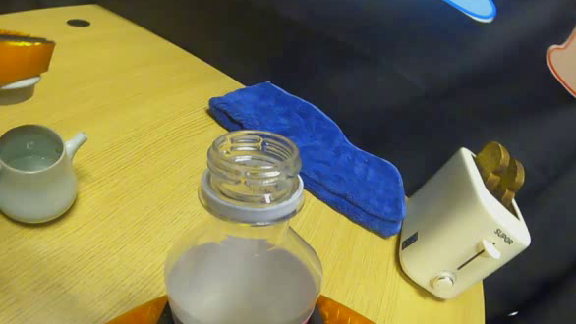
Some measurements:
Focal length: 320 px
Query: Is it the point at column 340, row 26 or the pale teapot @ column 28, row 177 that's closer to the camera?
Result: the pale teapot @ column 28, row 177
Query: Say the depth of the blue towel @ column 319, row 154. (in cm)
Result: about 44.6 cm
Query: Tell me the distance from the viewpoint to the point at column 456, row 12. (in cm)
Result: about 37.3 cm
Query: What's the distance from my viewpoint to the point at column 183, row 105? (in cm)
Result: about 43.0 cm
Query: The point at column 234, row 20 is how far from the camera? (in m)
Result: about 0.501 m
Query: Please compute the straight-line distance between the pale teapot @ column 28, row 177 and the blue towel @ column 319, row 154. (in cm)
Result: about 36.2 cm
